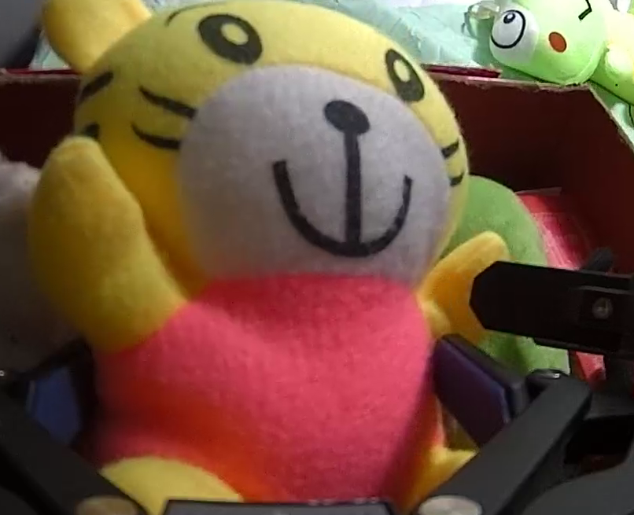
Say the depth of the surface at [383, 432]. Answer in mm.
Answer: 128 mm
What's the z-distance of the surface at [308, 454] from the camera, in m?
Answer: 0.120 m
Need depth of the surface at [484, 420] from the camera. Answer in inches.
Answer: 4.5 in
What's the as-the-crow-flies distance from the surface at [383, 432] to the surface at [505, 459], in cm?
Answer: 5.4 cm
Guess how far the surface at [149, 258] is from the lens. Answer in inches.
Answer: 4.8 in
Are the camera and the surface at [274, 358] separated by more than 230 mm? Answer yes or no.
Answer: No
